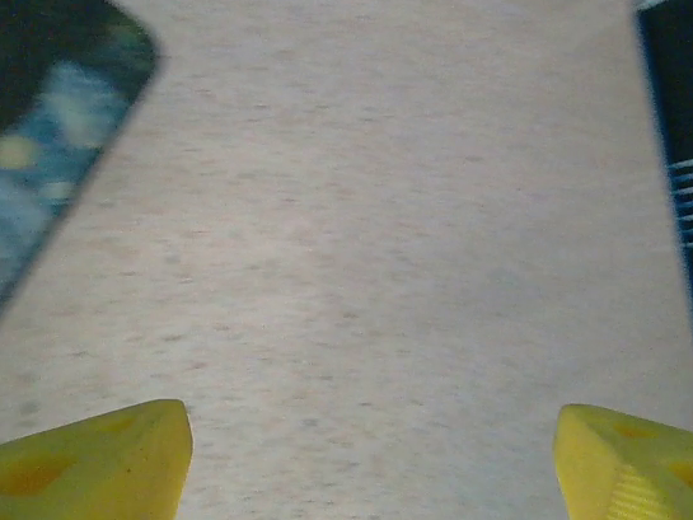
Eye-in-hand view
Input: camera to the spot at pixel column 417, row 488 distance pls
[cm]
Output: Around 31.9cm
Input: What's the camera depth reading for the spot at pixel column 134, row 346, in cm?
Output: Around 23.3cm
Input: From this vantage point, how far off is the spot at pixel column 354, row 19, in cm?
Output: Around 34.2cm
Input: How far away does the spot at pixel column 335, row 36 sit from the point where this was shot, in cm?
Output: Around 32.9cm
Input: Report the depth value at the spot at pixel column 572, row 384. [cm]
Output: Around 43.7cm
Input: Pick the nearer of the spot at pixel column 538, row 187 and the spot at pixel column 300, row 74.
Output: The spot at pixel column 300, row 74
